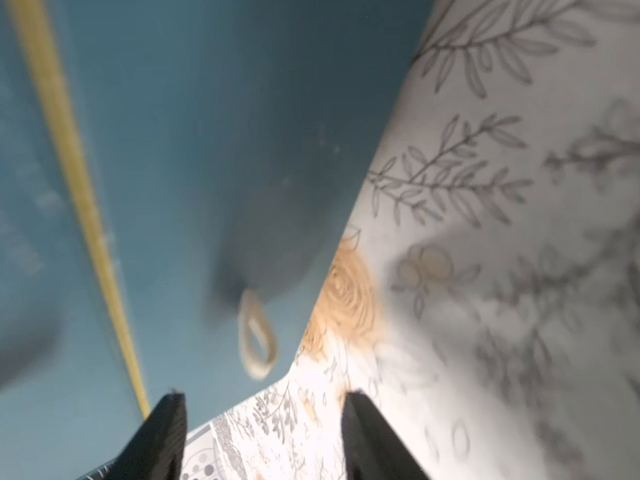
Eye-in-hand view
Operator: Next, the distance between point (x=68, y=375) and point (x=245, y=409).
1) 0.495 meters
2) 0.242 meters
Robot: 2
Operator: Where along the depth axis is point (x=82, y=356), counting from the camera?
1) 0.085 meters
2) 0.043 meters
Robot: 1
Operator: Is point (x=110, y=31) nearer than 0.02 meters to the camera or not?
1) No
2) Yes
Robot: 1
